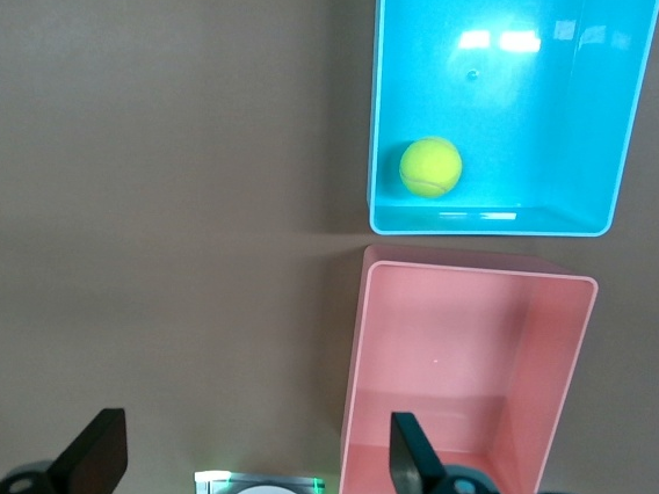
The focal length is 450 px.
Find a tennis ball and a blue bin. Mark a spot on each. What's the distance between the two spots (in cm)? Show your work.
Tennis ball: at (429, 168), depth ~ 43.5 cm
Blue bin: at (521, 117), depth ~ 50.1 cm
Difference across the image ~ 14.3 cm
Depth difference = 50.1 - 43.5 = 6.6 cm
Straight-line distance = sqrt(difference across the image**2 + depth difference**2) = sqrt(14.3**2 + 6.6**2) = 15.7 cm
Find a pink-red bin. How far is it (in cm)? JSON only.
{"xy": [463, 360], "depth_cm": 59.3}
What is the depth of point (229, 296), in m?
0.579
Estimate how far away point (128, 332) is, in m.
0.598
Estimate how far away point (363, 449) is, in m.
0.603
